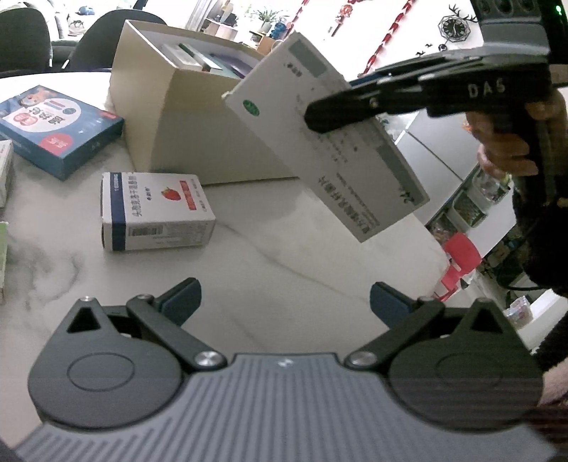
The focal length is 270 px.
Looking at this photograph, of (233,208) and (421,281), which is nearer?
(233,208)

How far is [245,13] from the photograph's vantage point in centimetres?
295.5

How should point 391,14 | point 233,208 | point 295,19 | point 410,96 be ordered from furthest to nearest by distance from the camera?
point 295,19 → point 391,14 → point 233,208 → point 410,96

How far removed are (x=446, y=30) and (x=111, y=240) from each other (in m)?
2.546

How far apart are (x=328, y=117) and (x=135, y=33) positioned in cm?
27.2

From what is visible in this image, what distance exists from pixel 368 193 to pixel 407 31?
256.8cm

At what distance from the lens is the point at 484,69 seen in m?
0.077

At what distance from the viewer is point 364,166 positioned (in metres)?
0.158

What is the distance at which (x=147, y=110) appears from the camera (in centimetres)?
18.9

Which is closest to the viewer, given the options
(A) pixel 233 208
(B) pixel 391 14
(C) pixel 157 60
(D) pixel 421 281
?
(C) pixel 157 60

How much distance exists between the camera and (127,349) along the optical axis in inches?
2.25

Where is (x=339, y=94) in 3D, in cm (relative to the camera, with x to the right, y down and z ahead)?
(2.9, -6.8, 12.9)

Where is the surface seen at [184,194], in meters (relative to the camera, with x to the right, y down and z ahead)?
(-0.081, -0.021, 0.199)

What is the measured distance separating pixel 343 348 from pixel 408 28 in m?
2.651

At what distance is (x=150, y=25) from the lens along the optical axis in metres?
0.296

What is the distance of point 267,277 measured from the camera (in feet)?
0.724

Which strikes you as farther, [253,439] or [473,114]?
[473,114]

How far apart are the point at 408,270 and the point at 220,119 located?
0.306 meters

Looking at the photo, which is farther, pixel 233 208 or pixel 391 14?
pixel 391 14

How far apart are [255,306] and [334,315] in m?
0.074

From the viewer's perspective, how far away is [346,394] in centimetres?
4.7

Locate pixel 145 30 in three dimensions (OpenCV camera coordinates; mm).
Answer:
(-227, -308, 296)

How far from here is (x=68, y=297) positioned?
0.398ft
